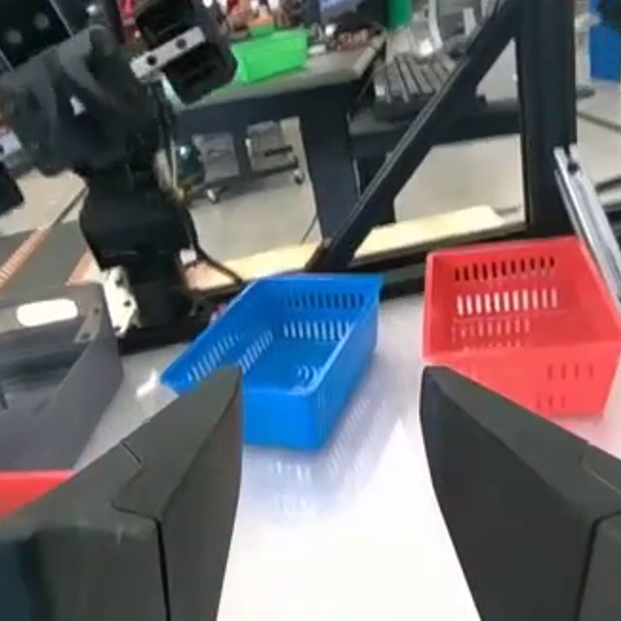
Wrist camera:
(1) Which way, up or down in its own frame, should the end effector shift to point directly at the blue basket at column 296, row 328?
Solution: Down.
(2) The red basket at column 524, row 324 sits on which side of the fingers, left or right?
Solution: Right.
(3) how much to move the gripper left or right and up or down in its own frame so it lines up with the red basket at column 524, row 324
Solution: 18.5 cm right, then 14.2 cm down.
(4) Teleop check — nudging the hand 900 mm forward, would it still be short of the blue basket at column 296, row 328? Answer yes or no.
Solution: No.
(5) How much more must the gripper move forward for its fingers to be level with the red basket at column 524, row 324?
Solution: ~35.3 cm.
